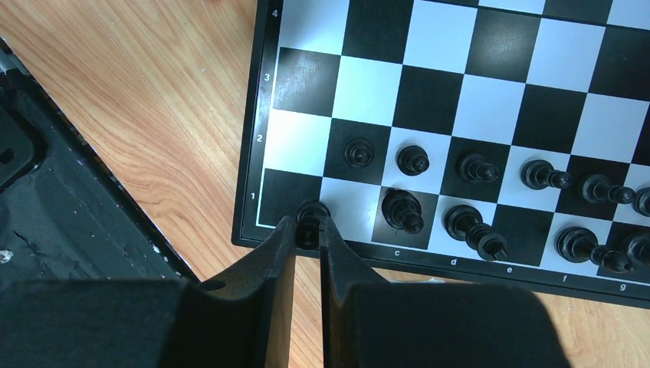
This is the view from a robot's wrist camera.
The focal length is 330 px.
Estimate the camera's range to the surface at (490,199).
Around 174 mm.
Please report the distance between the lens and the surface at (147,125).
190 mm.
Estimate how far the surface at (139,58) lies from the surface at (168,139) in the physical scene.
It's about 48 mm.
